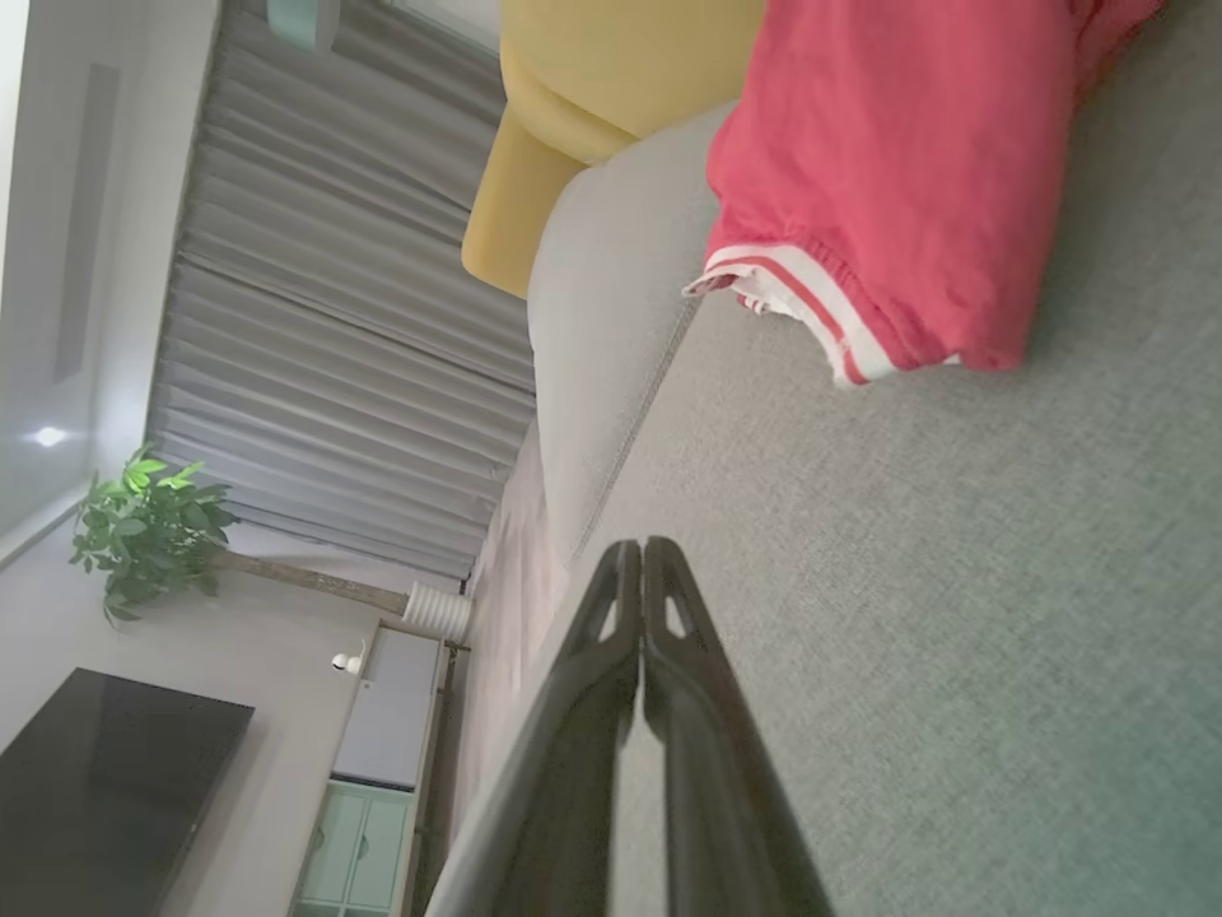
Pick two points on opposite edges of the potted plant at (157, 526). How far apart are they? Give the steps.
Actual size ≈ 73.6 cm
Opposite edges: (74, 554), (220, 506)
Apparent size = √((220 - 74)² + (554 - 506)²) = 154 px
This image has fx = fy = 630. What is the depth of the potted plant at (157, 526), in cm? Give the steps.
Distance from the camera = focal length × actual size / apparent size = 630 × 73.6 / 154 = 301.1 cm
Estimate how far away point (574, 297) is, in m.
1.099
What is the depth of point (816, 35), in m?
0.203
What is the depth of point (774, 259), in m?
0.209
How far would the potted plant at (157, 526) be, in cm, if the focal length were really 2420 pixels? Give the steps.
Distance from the camera = focal length × actual size / apparent size = 2420 × 73.6 / 154 = 1156.6 cm
